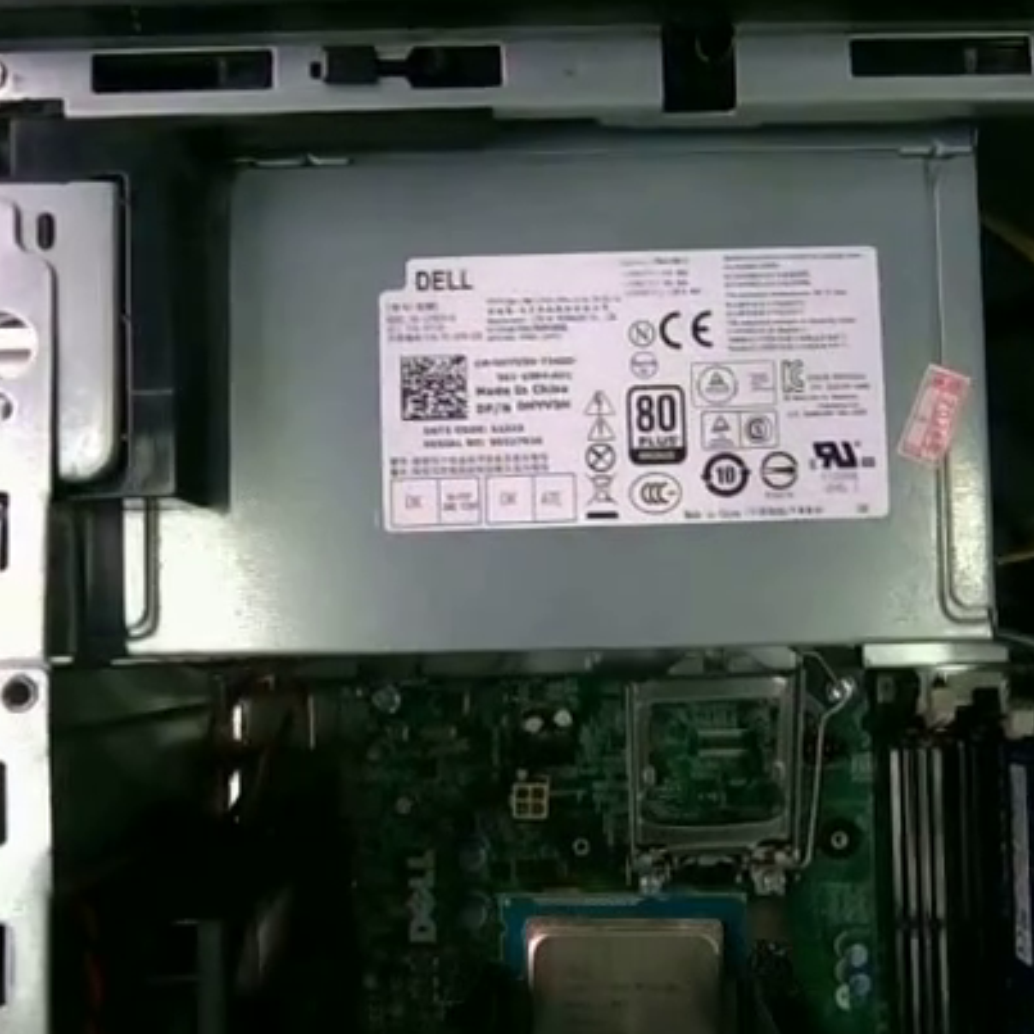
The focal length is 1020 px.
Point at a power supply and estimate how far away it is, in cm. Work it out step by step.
Pixel: (593, 388)
Edge pixels: (232, 399), (981, 385)
Size in the image = √((981 − 232)² + (399 − 385)²) = 749 px
Physical size ≈ 11.6 cm
Depth = focal length × physical size ÷ size in the image = 1020 × 11.6 ÷ 749 = 15.8 cm
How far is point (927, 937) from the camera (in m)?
0.29
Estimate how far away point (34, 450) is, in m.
0.14
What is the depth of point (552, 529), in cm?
15.6
